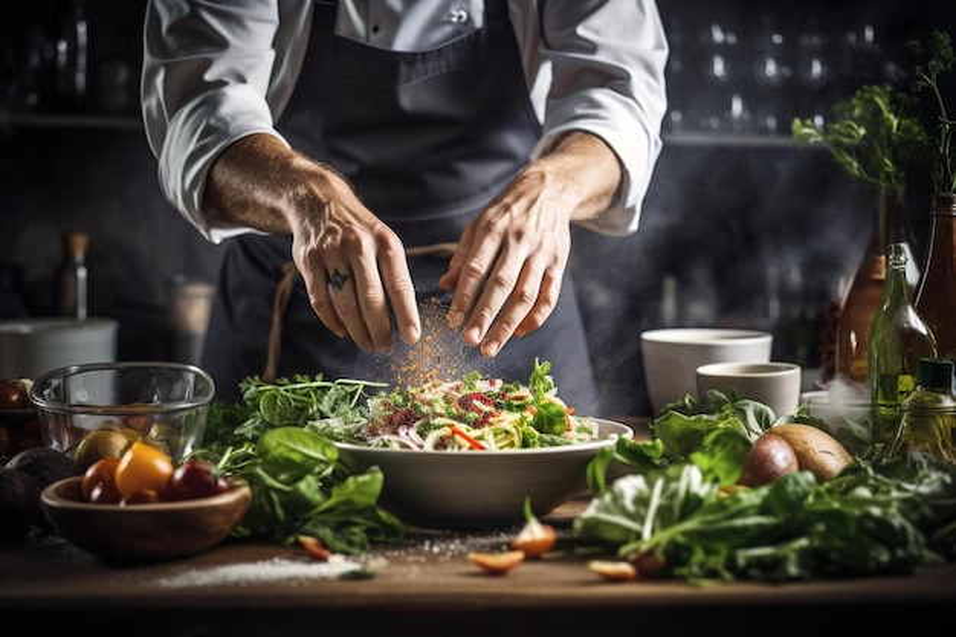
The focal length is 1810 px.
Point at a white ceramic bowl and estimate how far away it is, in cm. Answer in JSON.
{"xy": [480, 480], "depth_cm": 146.8}
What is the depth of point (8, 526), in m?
1.471
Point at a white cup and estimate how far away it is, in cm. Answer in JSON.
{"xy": [692, 355], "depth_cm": 197.7}
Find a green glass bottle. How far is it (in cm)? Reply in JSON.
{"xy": [895, 347], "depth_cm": 169.8}
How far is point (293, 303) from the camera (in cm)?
226.8
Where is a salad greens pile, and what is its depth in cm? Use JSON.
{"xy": [298, 465], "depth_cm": 150.0}
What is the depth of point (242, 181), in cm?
194.2
